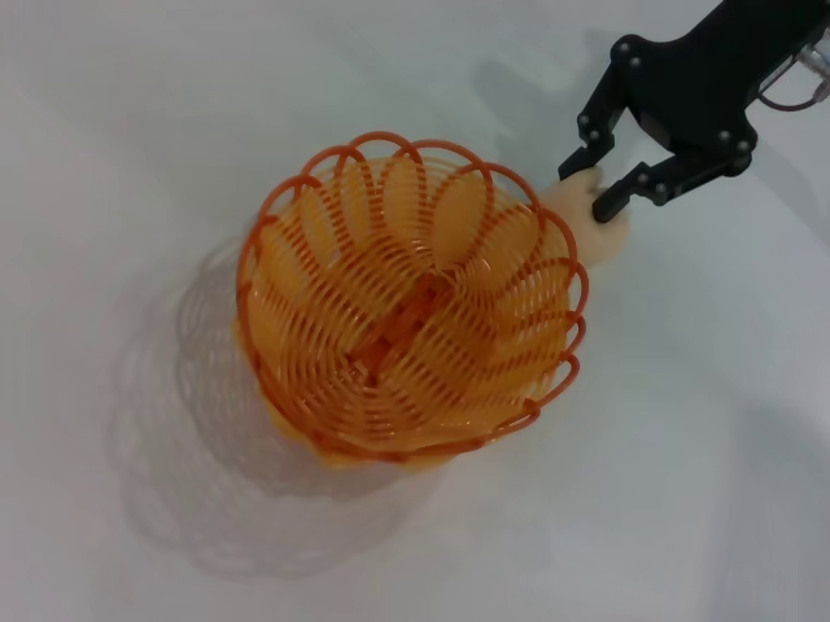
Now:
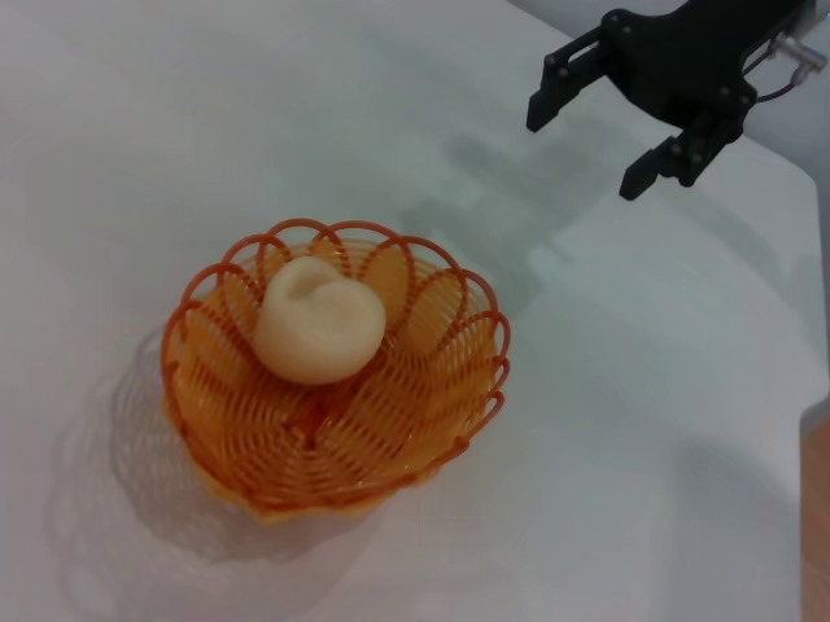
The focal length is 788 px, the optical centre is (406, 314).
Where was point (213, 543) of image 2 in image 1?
[273, 471]
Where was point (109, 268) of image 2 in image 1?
[176, 171]
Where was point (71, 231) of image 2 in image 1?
[138, 126]
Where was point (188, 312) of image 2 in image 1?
[264, 229]
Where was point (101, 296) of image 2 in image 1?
[167, 200]
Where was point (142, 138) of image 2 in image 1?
[212, 27]
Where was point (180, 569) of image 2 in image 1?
[240, 495]
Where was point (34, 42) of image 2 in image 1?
out of view
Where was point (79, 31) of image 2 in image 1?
out of view
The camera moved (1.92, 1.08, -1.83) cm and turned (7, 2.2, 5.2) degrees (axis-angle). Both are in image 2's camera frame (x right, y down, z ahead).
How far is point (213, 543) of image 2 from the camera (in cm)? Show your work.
In image 1: (273, 471)
Lens distortion: small
Without the rotation = (273, 471) rotated by (-7, -2.2, -5.2) degrees = (257, 589)
Parallax in y = 589 - 543 = 46 px
Pixels from centre = 589 - 314 = 275 px
Depth = (focal length * move down - pixels from centre * move ahead) / parallax = (788 * 1.08 - 275 * (-1.83)) / 46 = (851.04 - (-503.25)) / 46 = 1354.29 / 46 = 29.4 cm
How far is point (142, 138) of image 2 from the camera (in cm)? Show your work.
In image 1: (212, 27)
Lens distortion: small
Without the rotation = (212, 27) rotated by (-7, -2.2, -5.2) degrees = (166, 149)
Parallax in x = 166 - 142 = 24 px
Pixels from centre = 166 - 406 = -240 px
Depth = (focal length * move right - pixels from centre * move ahead) / parallax = (788 * 1.92 - (-240) * (-1.83)) / 24 = (1512.96 - 439.2) / 24 = 1073.76 / 24 = 44.7 cm
